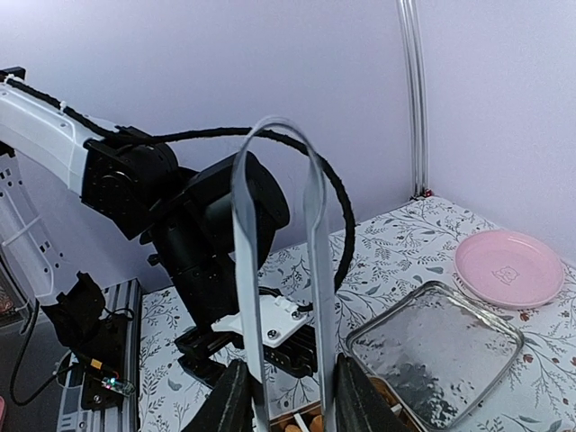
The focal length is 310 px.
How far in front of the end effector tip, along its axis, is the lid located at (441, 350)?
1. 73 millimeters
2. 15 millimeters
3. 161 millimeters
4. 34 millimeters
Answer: 3
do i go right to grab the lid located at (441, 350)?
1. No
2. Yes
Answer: 2
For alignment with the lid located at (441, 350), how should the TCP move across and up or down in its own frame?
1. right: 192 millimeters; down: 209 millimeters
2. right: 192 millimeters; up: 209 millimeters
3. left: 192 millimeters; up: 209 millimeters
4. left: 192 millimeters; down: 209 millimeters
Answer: 1
